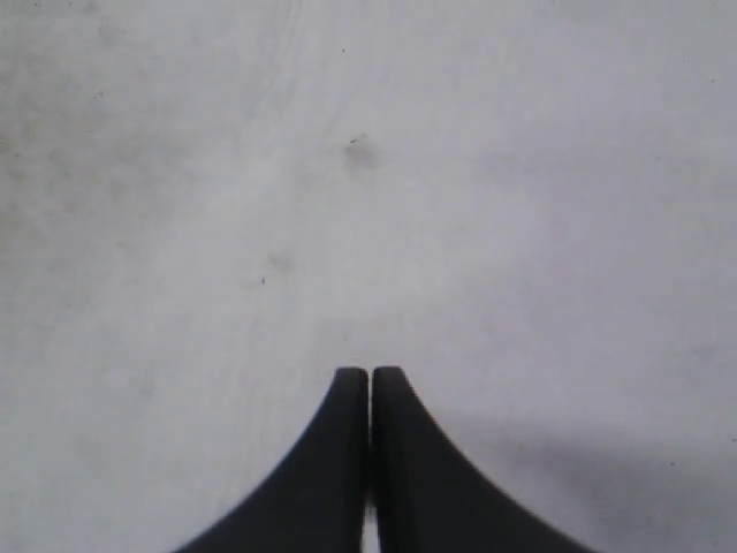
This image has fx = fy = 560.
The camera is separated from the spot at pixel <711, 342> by 8.5 in.
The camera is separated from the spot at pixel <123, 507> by 7.7 in.
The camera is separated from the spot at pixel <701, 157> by 10.0 in.
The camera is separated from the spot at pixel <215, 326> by 8.7 in.
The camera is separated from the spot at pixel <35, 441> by 8.1 in.
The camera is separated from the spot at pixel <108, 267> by 9.2 in.
